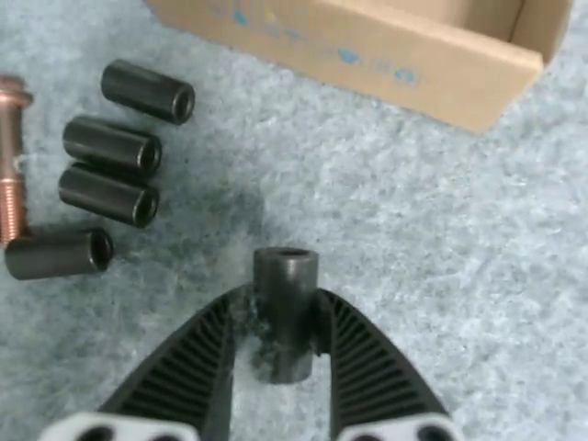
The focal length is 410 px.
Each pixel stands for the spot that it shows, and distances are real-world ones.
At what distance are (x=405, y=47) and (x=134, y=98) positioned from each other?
0.109m

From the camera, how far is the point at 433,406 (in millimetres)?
81

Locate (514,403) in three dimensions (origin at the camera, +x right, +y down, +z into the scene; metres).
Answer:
(0.079, 0.069, 0.156)

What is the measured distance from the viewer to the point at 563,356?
15.9 cm

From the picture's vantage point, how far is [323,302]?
0.391 feet

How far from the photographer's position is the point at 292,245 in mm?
170

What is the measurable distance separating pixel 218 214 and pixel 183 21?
0.085 m

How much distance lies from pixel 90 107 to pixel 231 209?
8.0cm

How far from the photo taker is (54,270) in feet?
0.529

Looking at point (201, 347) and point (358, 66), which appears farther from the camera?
point (358, 66)

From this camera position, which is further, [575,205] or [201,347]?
[575,205]

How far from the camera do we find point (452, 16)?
0.185 meters

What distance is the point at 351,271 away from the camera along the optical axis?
0.168 metres

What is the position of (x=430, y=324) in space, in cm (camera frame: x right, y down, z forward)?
(4.9, 4.1, 16.3)

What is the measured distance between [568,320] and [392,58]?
0.120 m

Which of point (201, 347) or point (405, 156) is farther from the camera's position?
point (405, 156)

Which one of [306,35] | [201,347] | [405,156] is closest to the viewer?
[201,347]

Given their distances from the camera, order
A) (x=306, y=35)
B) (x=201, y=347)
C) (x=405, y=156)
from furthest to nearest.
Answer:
(x=405, y=156) → (x=306, y=35) → (x=201, y=347)

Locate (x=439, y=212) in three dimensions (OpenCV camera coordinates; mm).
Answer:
(55, -3, 171)

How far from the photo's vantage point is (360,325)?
109mm

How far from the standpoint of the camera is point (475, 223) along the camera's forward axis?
0.169 m

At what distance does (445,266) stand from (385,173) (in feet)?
0.149

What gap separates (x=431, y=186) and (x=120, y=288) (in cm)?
13.5
